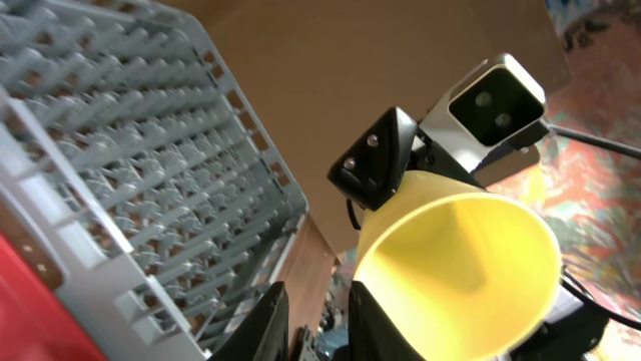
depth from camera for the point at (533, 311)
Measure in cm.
11.1 cm.
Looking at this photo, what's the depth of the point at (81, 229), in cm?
30.5 cm.
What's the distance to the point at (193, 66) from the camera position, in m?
0.607 m.
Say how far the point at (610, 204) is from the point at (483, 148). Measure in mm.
2934 mm.
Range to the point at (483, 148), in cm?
21.7 cm.
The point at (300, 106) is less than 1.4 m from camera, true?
Yes.
